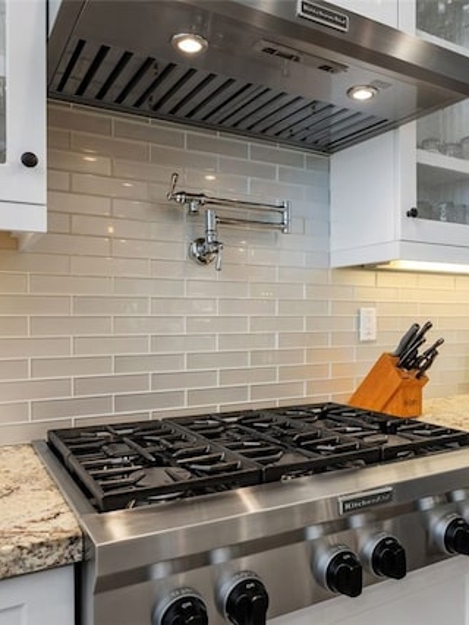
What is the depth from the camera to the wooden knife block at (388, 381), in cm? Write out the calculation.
Opposite edges: (351, 396), (422, 411)
Actual span across the line of sight: about 21.7 cm
Apparent span = sqrt((422 - 351)^2 + (411 - 396)^2) = 73 px
Focal length: about 550 px
Depth = focal length * actual span / apparent span = 550 * 21.7 / 73 = 163.5 cm
